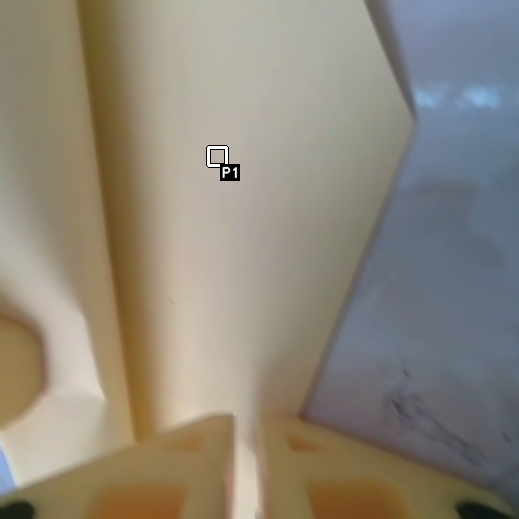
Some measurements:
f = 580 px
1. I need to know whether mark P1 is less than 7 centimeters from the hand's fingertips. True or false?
true
